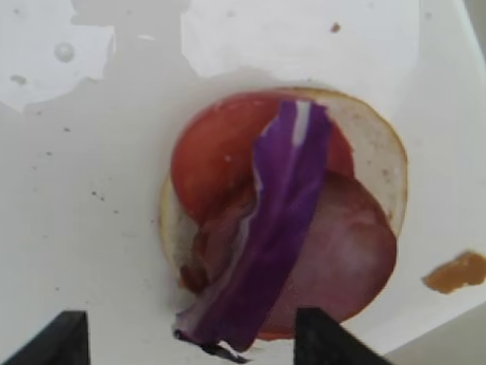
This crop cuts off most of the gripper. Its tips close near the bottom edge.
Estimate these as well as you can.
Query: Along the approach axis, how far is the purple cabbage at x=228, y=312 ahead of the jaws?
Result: About 4.2 cm
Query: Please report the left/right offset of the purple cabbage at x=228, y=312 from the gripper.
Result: Right: 1.2 cm
